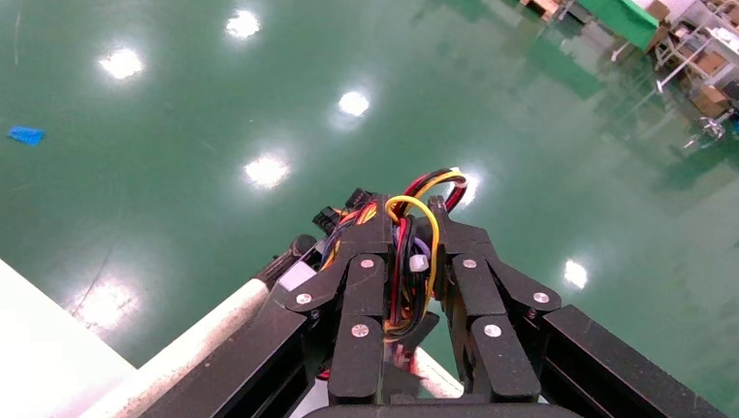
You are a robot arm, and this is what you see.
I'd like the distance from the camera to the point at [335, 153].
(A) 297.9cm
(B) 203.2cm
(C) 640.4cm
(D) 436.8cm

B

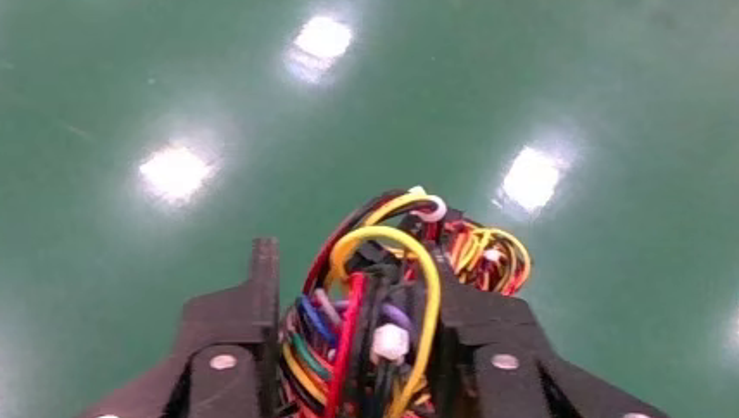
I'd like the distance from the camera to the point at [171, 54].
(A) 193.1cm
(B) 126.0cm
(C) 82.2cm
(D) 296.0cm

A

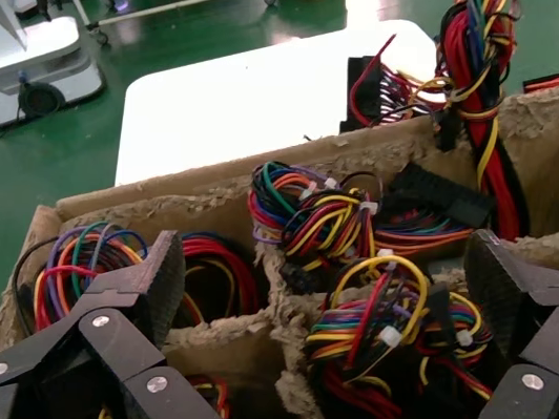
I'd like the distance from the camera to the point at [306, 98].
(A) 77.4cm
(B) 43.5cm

A

